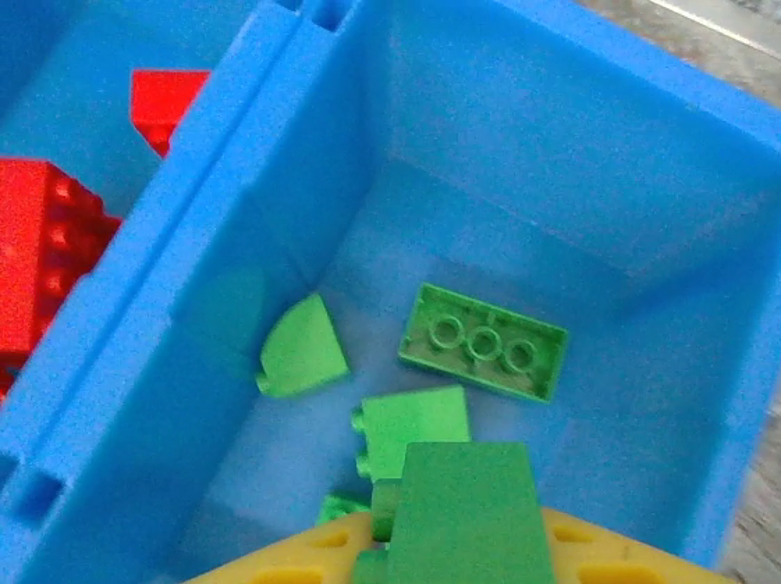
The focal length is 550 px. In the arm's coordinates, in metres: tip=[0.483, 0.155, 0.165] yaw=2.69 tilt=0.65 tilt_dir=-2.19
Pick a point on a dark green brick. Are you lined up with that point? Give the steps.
Dark green brick: at (458, 556)
Spot straight below the gripper: (453, 539)
Offset right in the picture ≈ -0.003 m
Offset up in the picture ≈ 0.003 m
Picture right, in the arm's axes = (cos(yaw), sin(yaw)) = (cos(2.69), sin(2.69)) = (-0.900, 0.436)
Picture up, in the arm's axes = (-sin(yaw), cos(yaw)) = (-0.436, -0.900)
Move = offset right × picture right + offset up × picture up = -0.003 × (-0.900, 0.436) + 0.003 × (-0.436, -0.900) = (0.001, -0.004) m
New position = tip + move = (0.483, 0.155) + (0.001, -0.004) = (0.484, 0.151) m
Length of the move = √(0.001² + (-0.004)²) = 0.004 m
Lined up (within 0.02 m)? 0.004 < 0.02, so yes
